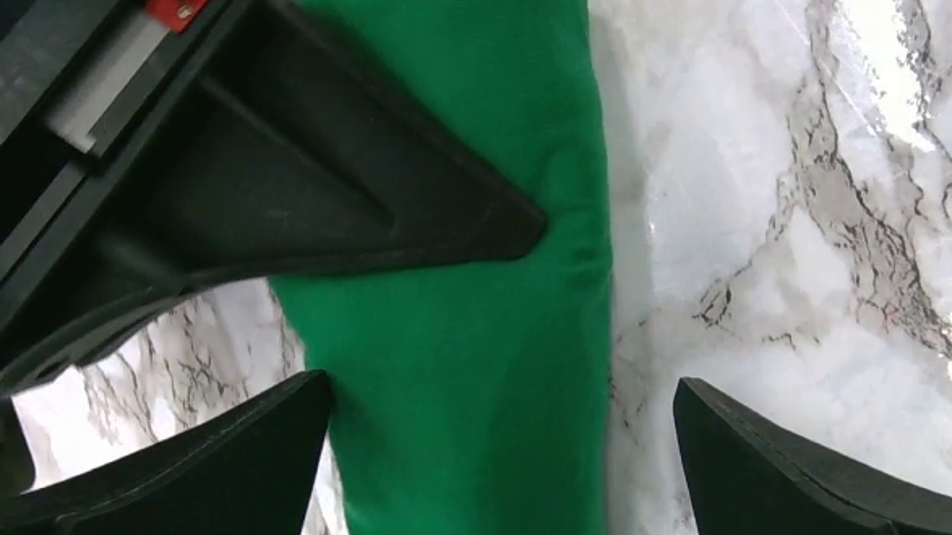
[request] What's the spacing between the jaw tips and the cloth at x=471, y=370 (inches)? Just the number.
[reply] 0.3
